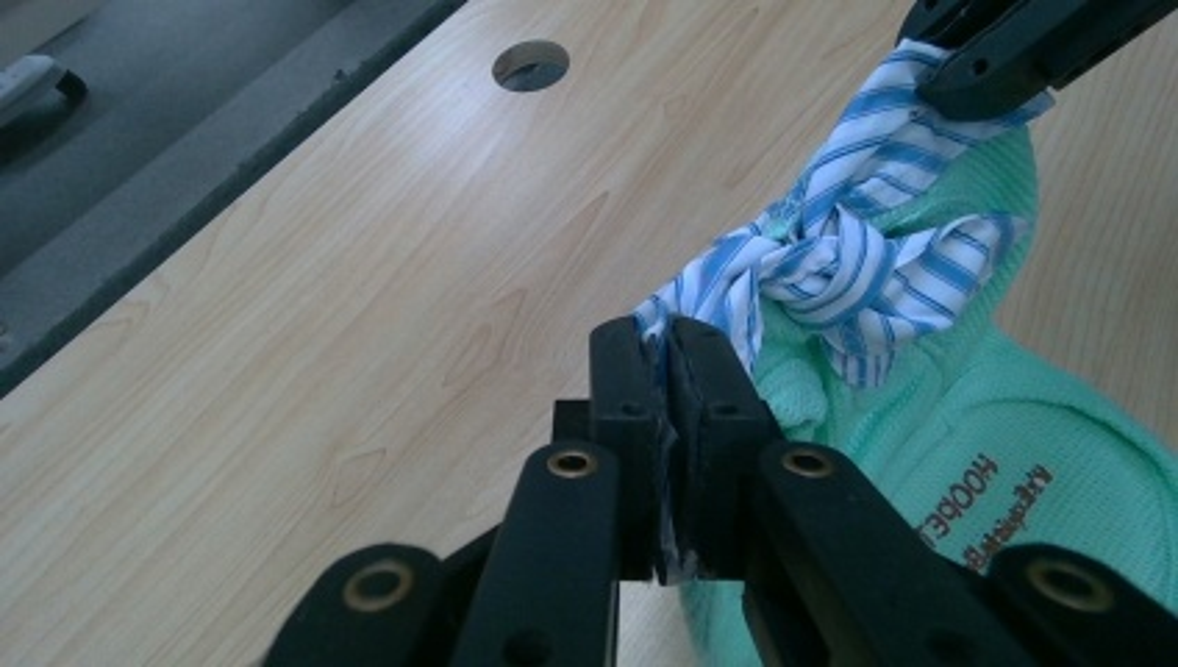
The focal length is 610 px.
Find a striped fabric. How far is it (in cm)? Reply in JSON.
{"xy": [873, 290], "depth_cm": 10.6}
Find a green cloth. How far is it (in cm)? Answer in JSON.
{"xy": [998, 451], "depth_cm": 22.0}
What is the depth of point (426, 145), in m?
0.354
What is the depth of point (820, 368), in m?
0.128
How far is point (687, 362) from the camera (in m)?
0.084
